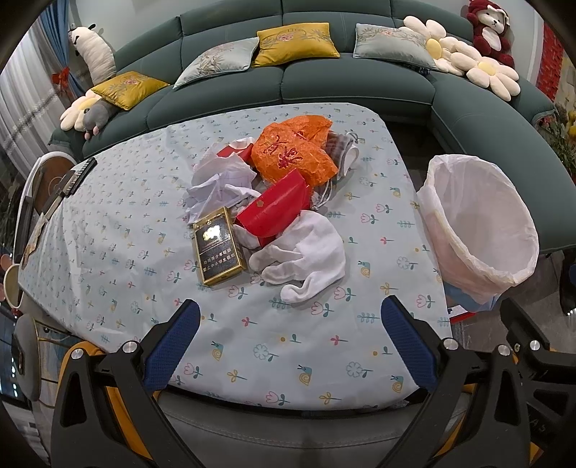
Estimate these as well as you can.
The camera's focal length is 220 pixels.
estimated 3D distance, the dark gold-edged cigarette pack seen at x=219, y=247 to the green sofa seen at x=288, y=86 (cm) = 81.0
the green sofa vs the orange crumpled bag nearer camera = orange crumpled bag
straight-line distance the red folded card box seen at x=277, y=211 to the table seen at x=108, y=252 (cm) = 32.7
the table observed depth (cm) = 30.3
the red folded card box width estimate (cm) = 4.7
